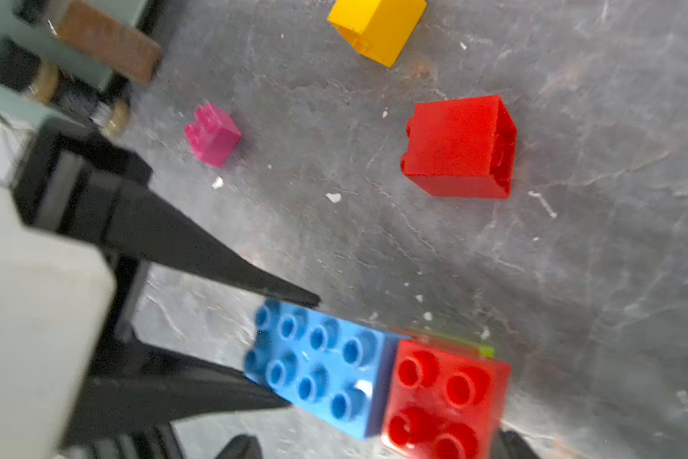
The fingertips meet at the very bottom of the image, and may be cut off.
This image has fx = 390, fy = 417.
### Say whether the arm needs to shift left or right to align with the small pink brick at pixel (212,134).
left

### Give the straight-line distance between the yellow brick at pixel (380,4) and the tool tip. In centimetres, please. Digits only.
19.3

### How far forward is the small pink brick at pixel (212,134), measured from the fingertips along where the gripper points in centimetres? Digits only.
21.8

